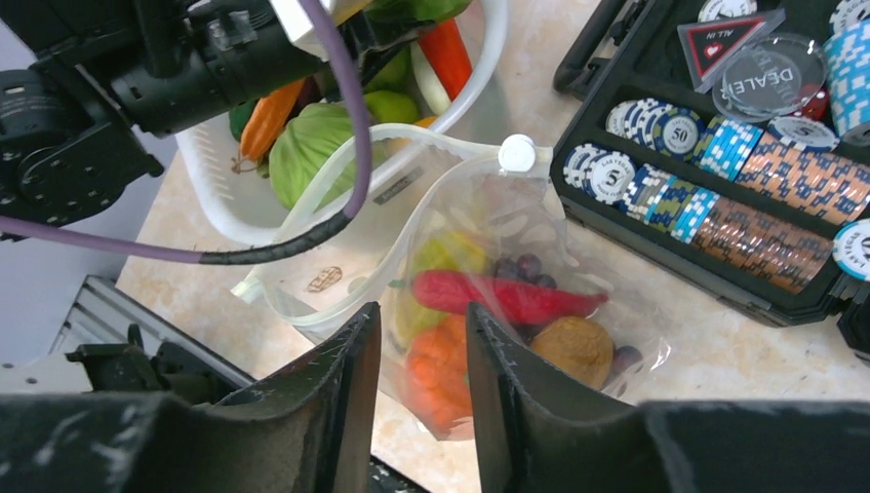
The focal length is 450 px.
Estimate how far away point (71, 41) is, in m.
0.203
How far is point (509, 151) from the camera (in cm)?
19.1
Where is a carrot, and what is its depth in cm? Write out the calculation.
Location: (442, 45)
Endpoints: (433, 69), (465, 51)
Size in the image = √((465 - 433)² + (69 - 51)²) = 37 px
Real size ≈ 3.1 cm
Distance from the camera = focal length · real size / size in the image = 450 · 3.1 / 37 = 37.7 cm
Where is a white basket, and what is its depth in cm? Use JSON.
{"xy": [245, 213], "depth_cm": 36.8}
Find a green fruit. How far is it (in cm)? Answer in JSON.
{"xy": [391, 105], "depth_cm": 41.9}
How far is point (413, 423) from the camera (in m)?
0.405
